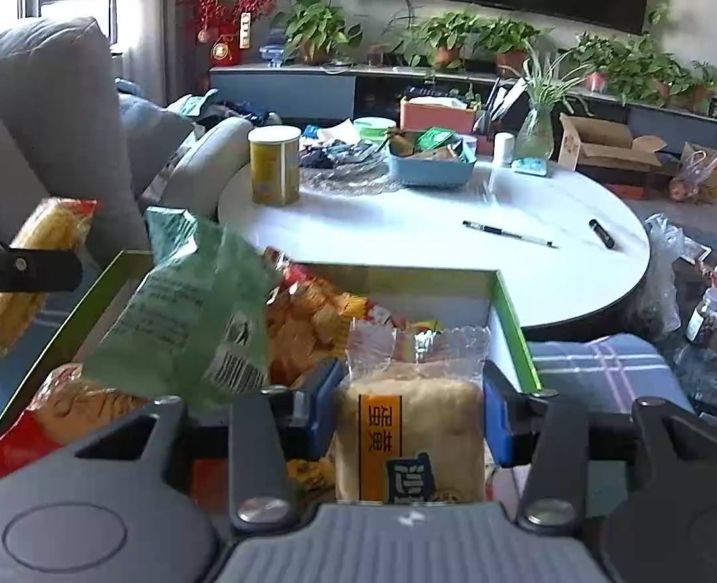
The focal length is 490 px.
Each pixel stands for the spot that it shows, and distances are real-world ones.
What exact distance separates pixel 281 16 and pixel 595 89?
135.3 cm

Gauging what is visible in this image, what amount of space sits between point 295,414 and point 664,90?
7.517 ft

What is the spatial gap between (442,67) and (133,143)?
1.551 meters

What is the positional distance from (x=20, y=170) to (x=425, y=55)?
179.3cm

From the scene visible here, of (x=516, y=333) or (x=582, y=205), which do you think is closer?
(x=516, y=333)

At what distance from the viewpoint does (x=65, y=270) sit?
16.5 cm

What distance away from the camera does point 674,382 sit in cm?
28.2

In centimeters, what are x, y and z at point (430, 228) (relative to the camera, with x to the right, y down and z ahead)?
(9.7, -8.6, 65.6)

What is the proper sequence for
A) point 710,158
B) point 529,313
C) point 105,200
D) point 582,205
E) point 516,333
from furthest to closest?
point 710,158
point 582,205
point 529,313
point 105,200
point 516,333

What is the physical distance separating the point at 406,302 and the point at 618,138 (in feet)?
6.290

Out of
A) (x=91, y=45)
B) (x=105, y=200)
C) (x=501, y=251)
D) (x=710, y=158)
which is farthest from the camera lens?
(x=710, y=158)

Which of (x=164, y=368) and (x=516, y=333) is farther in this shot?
(x=516, y=333)

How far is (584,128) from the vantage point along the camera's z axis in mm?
1767

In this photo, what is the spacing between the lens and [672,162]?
5.774 feet

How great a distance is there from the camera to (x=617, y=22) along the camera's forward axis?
172.8cm

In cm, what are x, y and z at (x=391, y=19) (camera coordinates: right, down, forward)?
(11.8, -113.0, 182.4)

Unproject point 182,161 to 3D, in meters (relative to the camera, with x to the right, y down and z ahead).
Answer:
(-0.243, -0.172, 0.623)

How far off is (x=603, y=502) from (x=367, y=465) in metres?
0.166

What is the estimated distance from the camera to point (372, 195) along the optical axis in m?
0.742

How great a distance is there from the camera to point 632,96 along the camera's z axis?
5.765ft

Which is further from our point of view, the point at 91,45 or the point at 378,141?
the point at 378,141

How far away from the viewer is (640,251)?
0.621 metres

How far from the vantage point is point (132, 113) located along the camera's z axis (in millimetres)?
550
